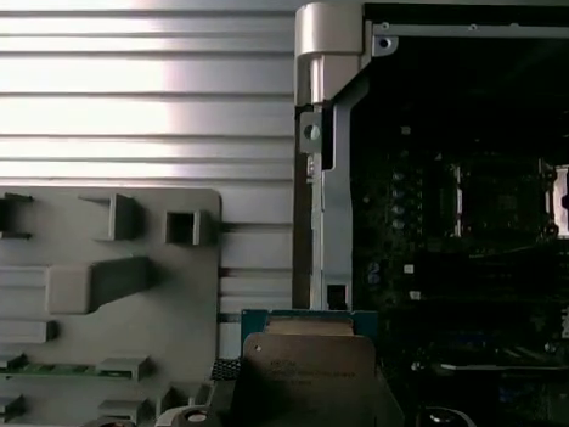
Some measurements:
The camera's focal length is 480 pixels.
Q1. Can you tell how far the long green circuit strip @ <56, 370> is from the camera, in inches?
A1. Roughly 16.2 inches.

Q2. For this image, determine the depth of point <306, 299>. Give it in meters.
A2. Roughly 0.410 meters.

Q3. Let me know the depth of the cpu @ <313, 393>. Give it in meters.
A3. Roughly 0.155 meters.

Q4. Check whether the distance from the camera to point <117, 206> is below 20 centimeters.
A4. No.

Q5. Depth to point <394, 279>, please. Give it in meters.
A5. Roughly 0.407 meters.

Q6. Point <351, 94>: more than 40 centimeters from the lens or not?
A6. No.

